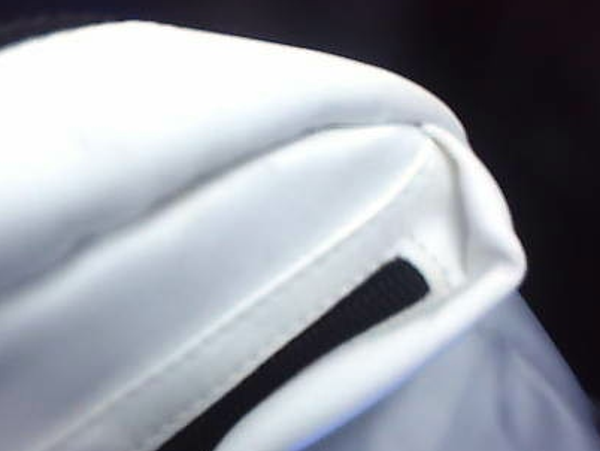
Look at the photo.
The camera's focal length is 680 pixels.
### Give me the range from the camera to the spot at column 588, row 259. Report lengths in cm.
25.3 centimeters or so.

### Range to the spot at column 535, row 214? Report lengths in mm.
I'd say 251 millimeters.

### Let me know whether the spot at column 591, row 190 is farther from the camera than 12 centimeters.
Yes.

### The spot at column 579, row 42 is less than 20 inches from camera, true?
Yes.

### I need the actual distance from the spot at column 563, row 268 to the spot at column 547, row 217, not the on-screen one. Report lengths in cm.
roughly 2.3 centimeters

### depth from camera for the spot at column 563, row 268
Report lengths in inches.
Close to 10.2 inches.

